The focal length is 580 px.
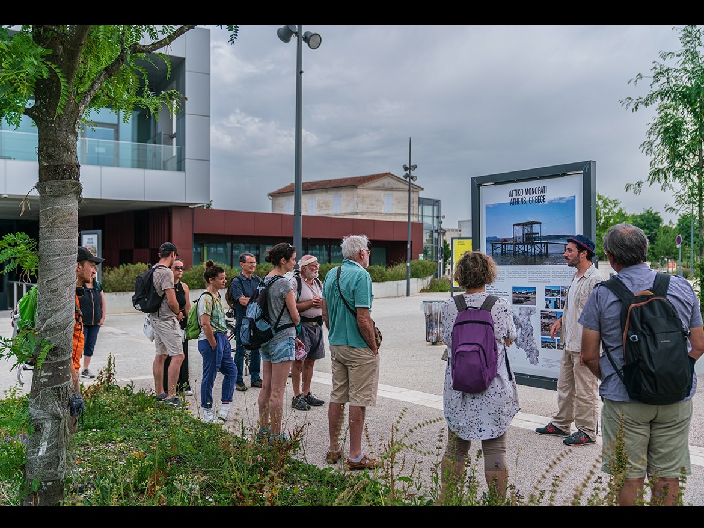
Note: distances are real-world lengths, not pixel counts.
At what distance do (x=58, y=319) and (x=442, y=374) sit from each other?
6.82 metres

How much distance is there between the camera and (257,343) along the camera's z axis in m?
5.18

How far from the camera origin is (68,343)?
11.1ft

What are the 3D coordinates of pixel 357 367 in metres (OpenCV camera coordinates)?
(0.04, 0.86, 4.83)

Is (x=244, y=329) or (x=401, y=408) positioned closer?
(x=244, y=329)

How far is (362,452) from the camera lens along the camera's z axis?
501 centimetres

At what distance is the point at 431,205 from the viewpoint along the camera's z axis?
64.6 metres

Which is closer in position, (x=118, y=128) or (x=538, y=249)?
(x=538, y=249)

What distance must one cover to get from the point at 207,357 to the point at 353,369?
7.19 feet

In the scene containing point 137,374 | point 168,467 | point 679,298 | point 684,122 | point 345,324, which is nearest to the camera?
point 679,298

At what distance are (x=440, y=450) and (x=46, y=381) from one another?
335 centimetres

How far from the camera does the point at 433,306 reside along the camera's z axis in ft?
42.8

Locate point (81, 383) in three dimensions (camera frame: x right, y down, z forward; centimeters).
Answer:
(-366, 162, 786)

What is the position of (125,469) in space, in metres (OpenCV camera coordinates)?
(-1.57, 1.43, 4.03)

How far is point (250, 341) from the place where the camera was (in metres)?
5.21

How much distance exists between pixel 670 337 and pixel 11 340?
360cm

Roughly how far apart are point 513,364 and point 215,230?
77.8 ft

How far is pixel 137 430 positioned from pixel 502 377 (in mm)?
3389

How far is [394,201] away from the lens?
6448 cm

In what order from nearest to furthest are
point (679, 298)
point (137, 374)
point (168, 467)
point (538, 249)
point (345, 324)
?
point (679, 298)
point (168, 467)
point (345, 324)
point (538, 249)
point (137, 374)

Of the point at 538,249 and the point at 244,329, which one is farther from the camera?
the point at 538,249

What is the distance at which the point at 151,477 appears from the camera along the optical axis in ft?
12.6

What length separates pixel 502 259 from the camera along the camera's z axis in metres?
6.98
